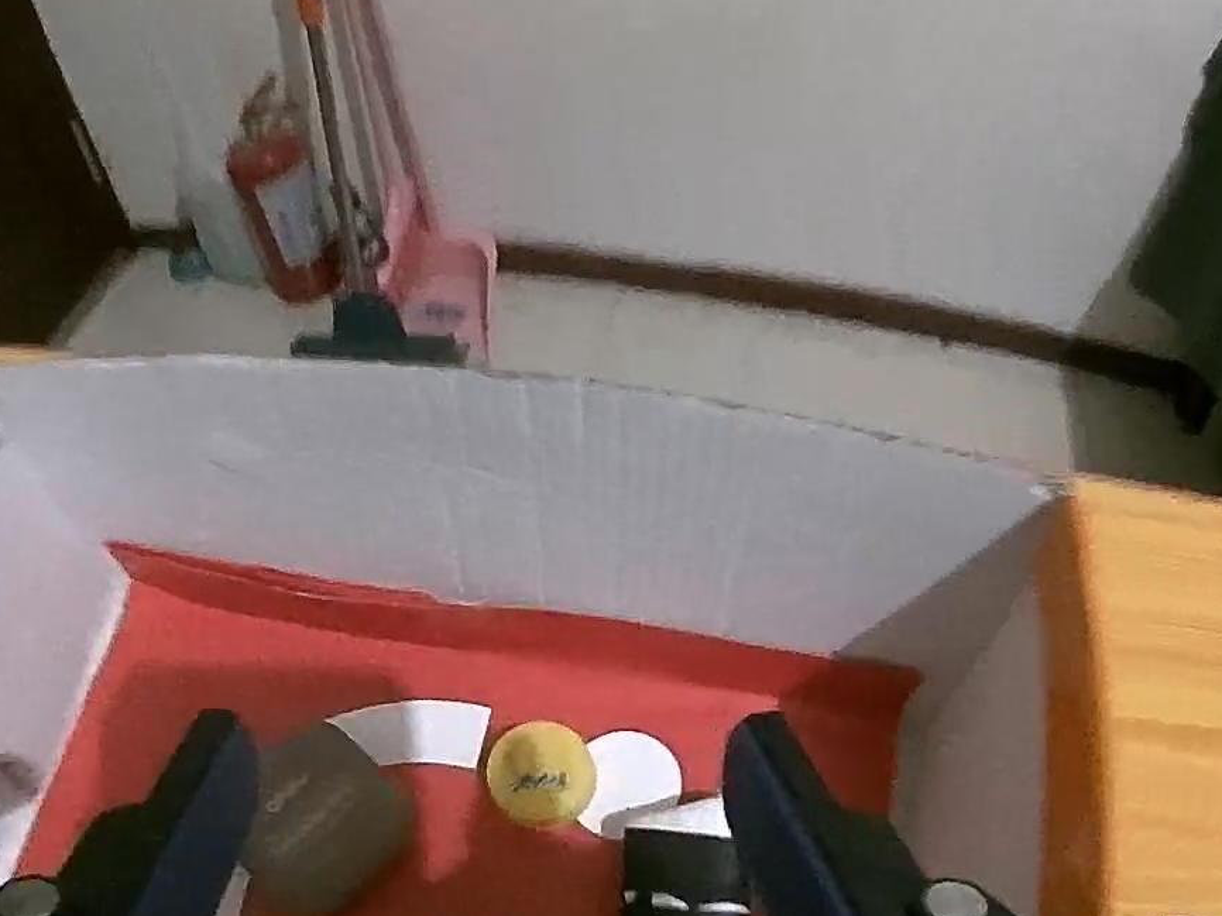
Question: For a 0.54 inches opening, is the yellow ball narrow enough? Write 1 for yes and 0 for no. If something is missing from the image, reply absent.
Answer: 0

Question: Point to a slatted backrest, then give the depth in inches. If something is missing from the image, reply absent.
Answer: absent

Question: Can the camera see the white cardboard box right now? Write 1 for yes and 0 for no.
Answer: 1

